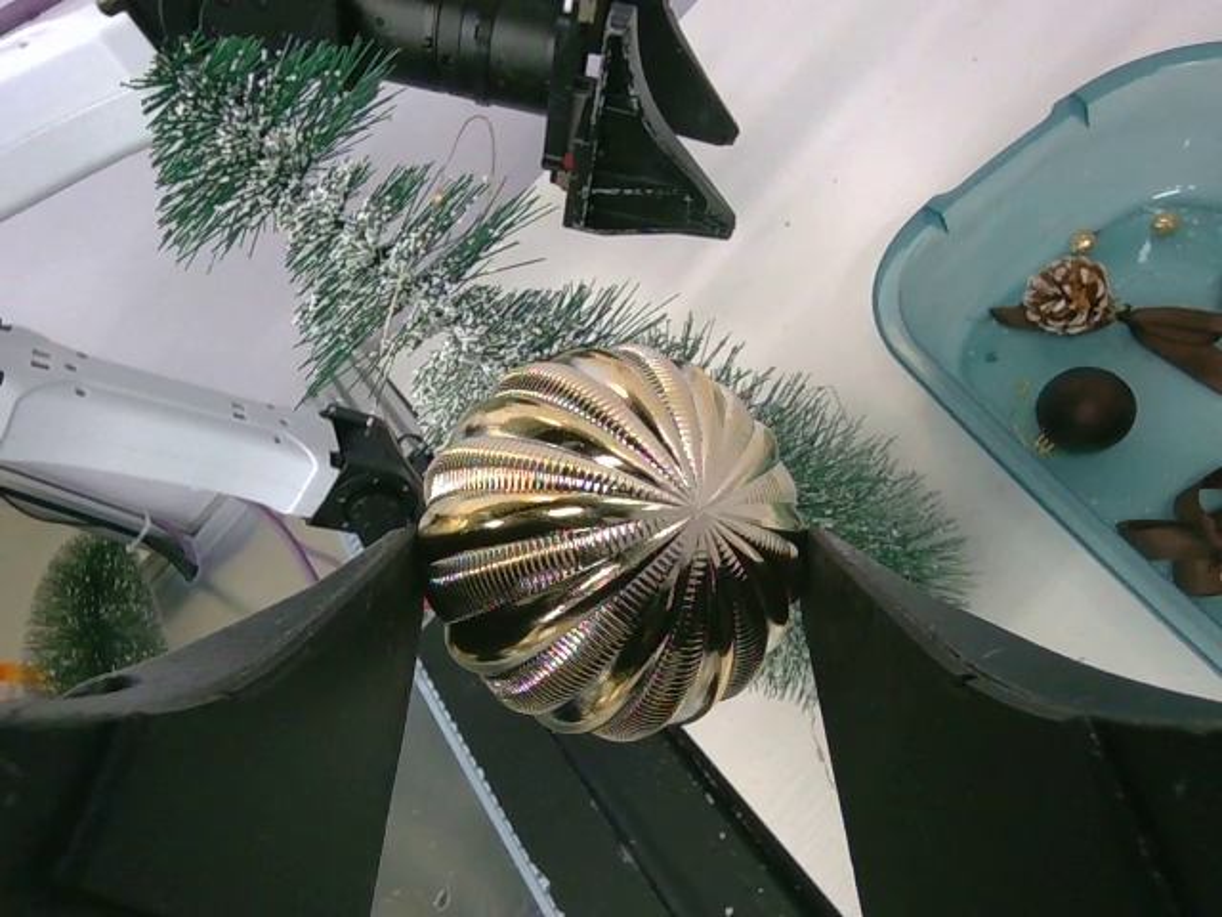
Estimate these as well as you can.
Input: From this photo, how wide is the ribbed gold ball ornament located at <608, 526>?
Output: Roughly 7.1 cm
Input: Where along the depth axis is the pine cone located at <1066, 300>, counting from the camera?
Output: Roughly 42.9 cm
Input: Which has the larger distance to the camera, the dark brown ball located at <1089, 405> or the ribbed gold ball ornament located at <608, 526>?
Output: The dark brown ball
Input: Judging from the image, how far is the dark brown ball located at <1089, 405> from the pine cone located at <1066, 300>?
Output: Roughly 7.6 cm
